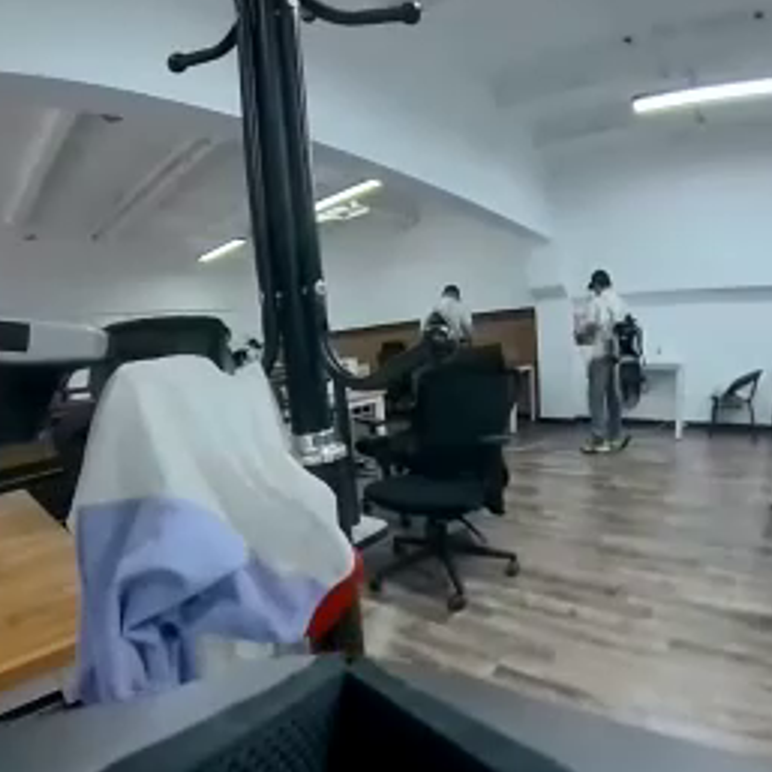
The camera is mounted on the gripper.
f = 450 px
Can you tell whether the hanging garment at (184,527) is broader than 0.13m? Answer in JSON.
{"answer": true}
